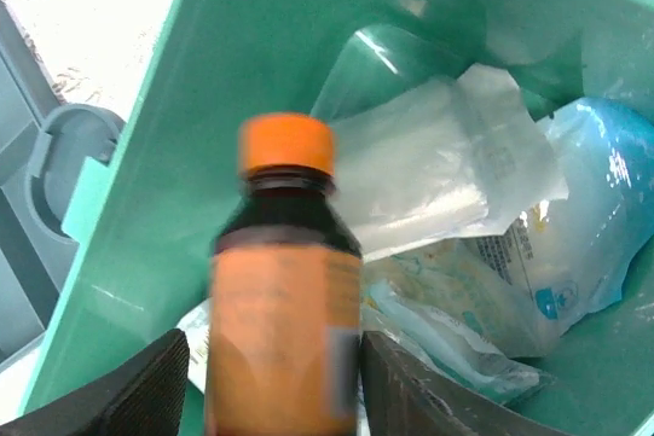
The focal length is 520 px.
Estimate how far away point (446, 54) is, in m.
0.225
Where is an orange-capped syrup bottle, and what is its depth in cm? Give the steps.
Location: (284, 338)
Edges: (210, 291), (357, 294)
Apparent size = √((357 − 210)² + (294 − 291)²) = 147 px
Physical size ≈ 3.8 cm
Distance from the camera = focal length × physical size / apparent size = 520 × 3.8 / 147 = 13.4 cm
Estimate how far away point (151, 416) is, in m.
0.109
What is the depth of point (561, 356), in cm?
18.8
